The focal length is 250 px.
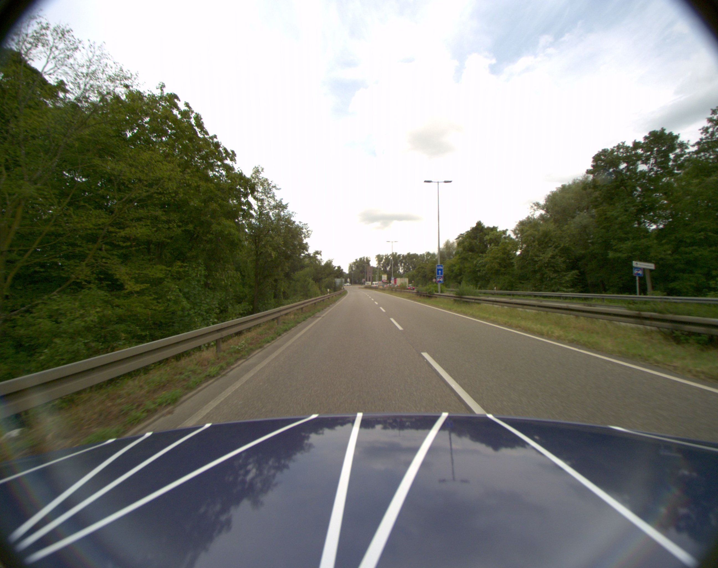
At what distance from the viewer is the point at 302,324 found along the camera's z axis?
10.9m

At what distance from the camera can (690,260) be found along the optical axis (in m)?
21.2

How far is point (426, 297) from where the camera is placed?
936 inches

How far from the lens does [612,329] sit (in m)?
6.31

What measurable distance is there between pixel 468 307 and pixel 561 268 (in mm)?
23577

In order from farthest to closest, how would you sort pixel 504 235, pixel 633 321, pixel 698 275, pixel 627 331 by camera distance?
pixel 504 235, pixel 698 275, pixel 627 331, pixel 633 321

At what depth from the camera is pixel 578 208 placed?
4326 cm

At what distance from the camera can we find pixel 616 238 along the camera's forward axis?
25682 millimetres

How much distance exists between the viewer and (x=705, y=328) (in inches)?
177

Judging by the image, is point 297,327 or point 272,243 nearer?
point 297,327

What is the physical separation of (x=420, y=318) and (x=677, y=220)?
36.4 m

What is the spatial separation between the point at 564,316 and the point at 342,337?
686cm

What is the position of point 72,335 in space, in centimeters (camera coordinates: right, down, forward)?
(-628, 106, 549)

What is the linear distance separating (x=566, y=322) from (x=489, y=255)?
41.4 m

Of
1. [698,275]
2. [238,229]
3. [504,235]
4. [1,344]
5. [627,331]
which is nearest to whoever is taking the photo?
[627,331]

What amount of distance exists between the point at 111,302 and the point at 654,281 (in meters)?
44.0

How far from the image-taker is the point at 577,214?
3687 centimetres

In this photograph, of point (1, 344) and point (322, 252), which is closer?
point (1, 344)

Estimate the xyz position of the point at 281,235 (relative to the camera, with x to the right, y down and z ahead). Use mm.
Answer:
(-5012, -3263, 16018)

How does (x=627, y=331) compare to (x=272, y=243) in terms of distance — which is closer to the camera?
(x=627, y=331)

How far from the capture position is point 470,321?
10252mm

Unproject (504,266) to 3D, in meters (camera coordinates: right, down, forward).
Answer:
(24.24, -3.37, 42.32)

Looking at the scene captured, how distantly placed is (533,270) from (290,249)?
3117 cm
